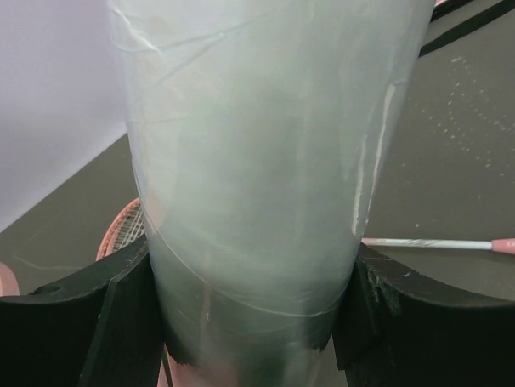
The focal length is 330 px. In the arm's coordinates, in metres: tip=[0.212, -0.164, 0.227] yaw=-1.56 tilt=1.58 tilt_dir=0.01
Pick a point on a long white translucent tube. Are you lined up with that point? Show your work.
Long white translucent tube: at (266, 85)
Going straight down, the gripper lands at: (337, 346)
Gap right in the image: about 0.039 m (measured parallel to the ground, though from here the point appears left of the landing spot)
Gap up in the image: about -0.033 m (measured parallel to the ground, though from here the point appears above the landing spot)
Image right, in the arm's axes = (cos(yaw), sin(yaw)) = (cos(-1.56), sin(-1.56)) = (0.011, -1.000)
Image up, in the arm's axes = (-sin(yaw), cos(yaw)) = (1.000, 0.011)
Move = gap right * image right + gap up * image up = 0.039 * (0.011, -1.000) + (-0.033) * (1.000, 0.011) = (-0.033, -0.039) m
Target = tip + move = (0.212, -0.164) + (-0.033, -0.039) = (0.179, -0.203) m
Length of the move = sqrt((-0.033)^2 + (-0.039)^2) = 0.051 m
Lined up (within 0.02 m)? 0.051 >= 0.02, so no
